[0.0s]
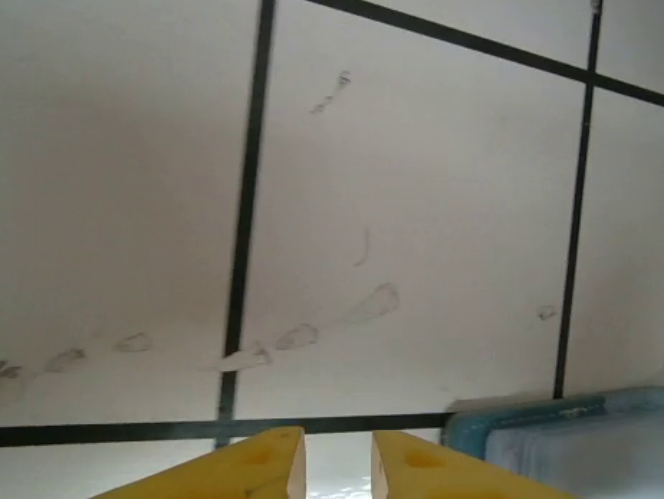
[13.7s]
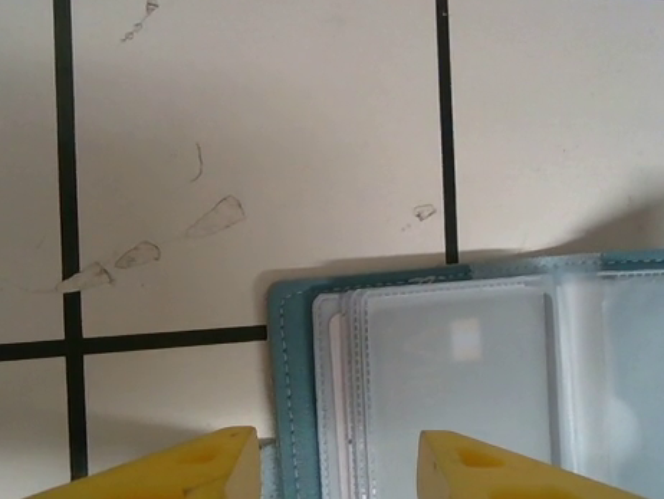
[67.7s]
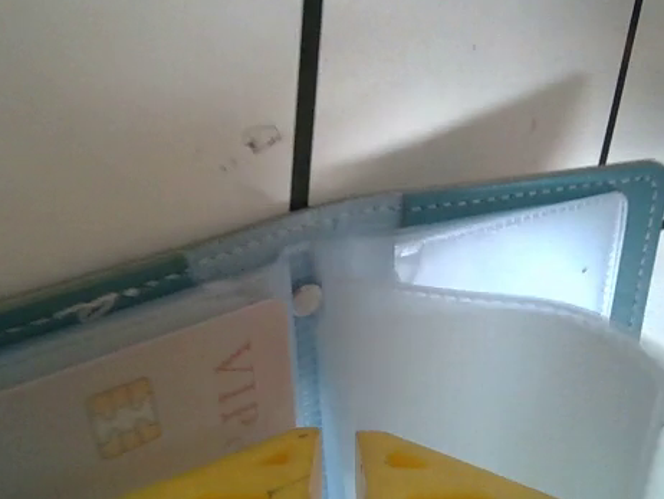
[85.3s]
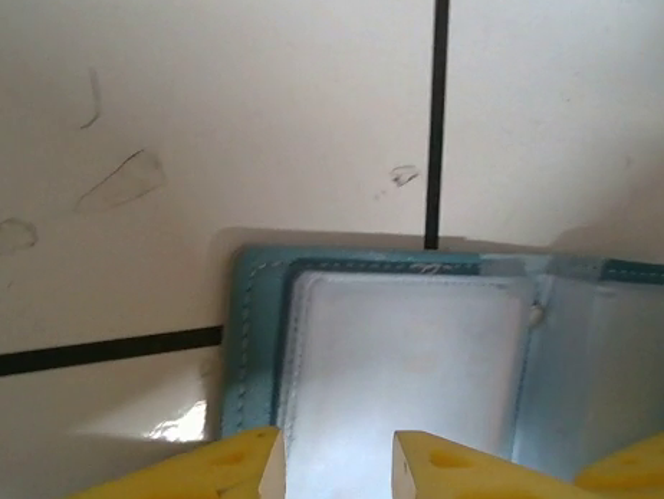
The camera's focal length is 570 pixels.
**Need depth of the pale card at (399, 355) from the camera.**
0.121 metres or so.

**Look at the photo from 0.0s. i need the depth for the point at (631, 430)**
0.165 metres, roughly.

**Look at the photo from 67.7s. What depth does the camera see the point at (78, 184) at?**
Estimated at 0.077 metres.

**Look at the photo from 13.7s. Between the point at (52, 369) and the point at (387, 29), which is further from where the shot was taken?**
It's the point at (387, 29).

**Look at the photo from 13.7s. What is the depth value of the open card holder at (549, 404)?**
0.157 metres.

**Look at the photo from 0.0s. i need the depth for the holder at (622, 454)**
Around 0.163 metres.

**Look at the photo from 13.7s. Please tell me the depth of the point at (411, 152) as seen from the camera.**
About 0.158 metres from the camera.

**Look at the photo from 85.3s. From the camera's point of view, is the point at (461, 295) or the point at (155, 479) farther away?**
Probably the point at (461, 295).

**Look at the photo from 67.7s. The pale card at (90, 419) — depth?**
0.079 metres from the camera.

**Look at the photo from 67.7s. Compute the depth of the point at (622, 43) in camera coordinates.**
I'd estimate 0.145 metres.

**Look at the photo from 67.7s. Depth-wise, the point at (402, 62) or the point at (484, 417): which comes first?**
Closer: the point at (402, 62)

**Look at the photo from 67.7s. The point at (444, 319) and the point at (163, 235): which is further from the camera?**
The point at (444, 319), by depth.

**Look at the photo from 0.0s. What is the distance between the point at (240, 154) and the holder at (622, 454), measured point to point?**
Straight line: 0.137 metres.

